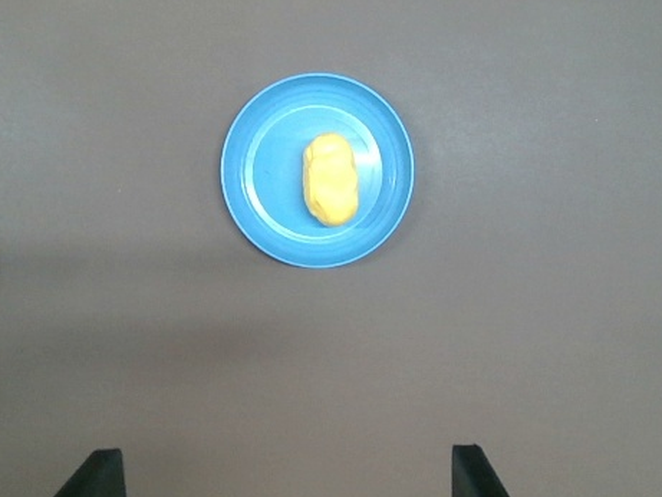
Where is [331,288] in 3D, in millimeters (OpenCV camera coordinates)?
(0, 43, 604)

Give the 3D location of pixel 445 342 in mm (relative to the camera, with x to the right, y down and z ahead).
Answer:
(126, 104, 612)

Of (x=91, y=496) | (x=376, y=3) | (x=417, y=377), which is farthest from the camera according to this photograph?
(x=417, y=377)

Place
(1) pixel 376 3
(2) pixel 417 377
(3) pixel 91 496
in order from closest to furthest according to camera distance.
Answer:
(3) pixel 91 496 → (1) pixel 376 3 → (2) pixel 417 377

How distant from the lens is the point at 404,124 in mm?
587

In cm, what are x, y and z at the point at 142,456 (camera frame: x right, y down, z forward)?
(-21.2, 23.4, 61.8)

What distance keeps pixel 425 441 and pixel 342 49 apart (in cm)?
43.6

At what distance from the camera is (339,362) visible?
612 mm

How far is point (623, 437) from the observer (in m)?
0.626

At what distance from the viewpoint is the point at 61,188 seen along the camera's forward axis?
1.929ft

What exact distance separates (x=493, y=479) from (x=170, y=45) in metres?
0.558

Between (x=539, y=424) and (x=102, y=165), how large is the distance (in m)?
0.557

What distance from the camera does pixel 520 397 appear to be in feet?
2.032

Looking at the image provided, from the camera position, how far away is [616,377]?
2.031 ft

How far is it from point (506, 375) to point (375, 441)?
0.163 meters

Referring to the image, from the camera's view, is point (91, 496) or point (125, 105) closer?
point (91, 496)

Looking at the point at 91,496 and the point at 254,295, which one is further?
the point at 254,295

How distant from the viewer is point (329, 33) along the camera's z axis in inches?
22.68

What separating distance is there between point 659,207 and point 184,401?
0.561 metres

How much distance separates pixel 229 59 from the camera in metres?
0.577

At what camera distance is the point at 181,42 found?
1.885ft

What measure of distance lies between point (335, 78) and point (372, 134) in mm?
68
